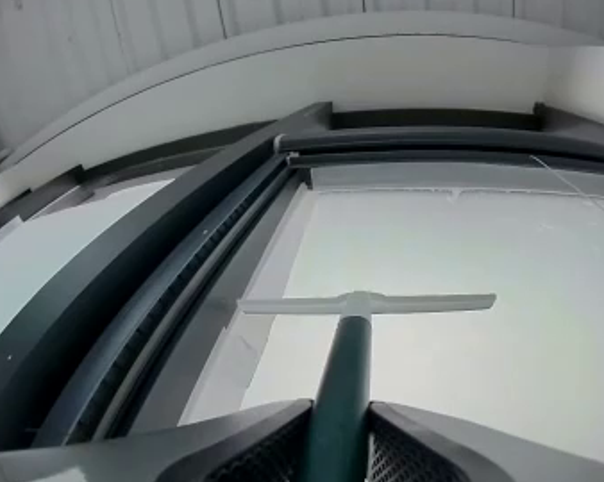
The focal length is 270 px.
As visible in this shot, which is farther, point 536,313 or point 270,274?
point 270,274

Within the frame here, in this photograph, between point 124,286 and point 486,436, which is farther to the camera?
point 124,286

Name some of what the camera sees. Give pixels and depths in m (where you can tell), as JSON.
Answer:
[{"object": "blade", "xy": [370, 302]}, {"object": "handle", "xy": [329, 436], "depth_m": 0.077}]

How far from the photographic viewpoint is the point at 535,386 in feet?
0.466

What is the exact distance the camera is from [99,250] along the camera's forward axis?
0.215 metres

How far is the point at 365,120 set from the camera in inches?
42.11

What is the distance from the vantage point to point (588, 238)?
266 mm

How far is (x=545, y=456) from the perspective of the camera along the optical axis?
3.6 centimetres

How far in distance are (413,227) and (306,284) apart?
0.179 meters

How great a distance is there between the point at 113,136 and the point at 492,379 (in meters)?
2.002

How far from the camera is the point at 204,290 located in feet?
0.770

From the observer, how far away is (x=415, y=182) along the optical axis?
45.4 cm

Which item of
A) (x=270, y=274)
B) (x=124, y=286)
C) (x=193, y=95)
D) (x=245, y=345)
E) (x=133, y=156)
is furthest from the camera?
(x=133, y=156)

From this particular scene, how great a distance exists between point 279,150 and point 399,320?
36.7 cm

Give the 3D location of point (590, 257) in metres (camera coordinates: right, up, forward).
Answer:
(0.375, -0.010, 0.236)

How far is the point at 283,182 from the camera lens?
0.432 m

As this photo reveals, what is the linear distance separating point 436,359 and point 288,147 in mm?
412

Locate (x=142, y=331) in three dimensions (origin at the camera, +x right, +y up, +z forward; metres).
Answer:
(-0.112, -0.059, 0.169)
